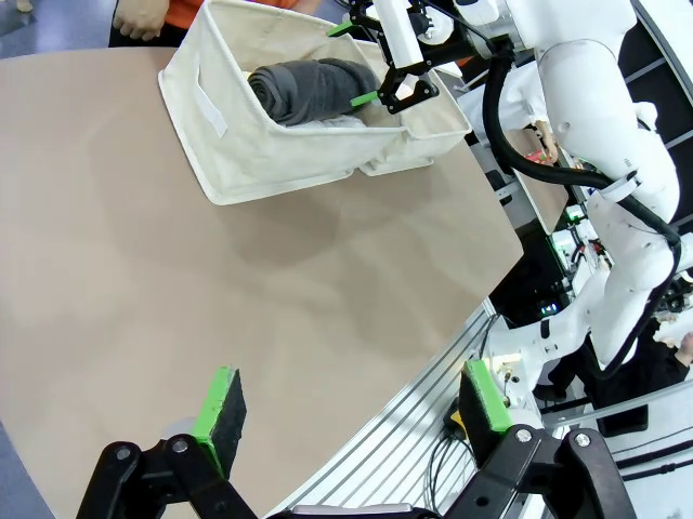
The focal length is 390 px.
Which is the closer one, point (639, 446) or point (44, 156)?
point (44, 156)

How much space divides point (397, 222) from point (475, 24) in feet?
1.33

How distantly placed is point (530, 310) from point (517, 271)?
1.963ft

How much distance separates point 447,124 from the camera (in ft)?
2.66

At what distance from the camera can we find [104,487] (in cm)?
7.1

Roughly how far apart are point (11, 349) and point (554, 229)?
2447 millimetres

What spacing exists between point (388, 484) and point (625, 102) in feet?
2.22

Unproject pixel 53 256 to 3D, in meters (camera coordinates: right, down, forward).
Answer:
(-0.271, -0.009, 0.294)

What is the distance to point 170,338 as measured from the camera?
0.35m

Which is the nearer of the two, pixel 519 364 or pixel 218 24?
pixel 218 24

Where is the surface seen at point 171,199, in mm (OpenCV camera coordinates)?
(-195, -75, 406)

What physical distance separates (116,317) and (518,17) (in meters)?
0.47

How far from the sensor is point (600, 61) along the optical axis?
0.29m

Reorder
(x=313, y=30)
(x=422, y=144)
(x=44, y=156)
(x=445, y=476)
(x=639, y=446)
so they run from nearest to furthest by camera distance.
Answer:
(x=44, y=156) → (x=313, y=30) → (x=422, y=144) → (x=445, y=476) → (x=639, y=446)

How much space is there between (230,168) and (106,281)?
181mm

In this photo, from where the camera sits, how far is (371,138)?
49.4 cm

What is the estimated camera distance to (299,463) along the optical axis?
1.272 ft

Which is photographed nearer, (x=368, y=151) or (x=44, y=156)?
(x=44, y=156)

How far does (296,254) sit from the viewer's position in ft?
1.64

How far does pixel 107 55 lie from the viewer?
39.8cm

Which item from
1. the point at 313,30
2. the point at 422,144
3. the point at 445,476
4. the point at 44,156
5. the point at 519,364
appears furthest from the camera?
the point at 519,364

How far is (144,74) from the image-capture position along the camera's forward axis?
0.43 m

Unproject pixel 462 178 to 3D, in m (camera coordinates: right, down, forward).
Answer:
(0.303, -0.226, 0.966)
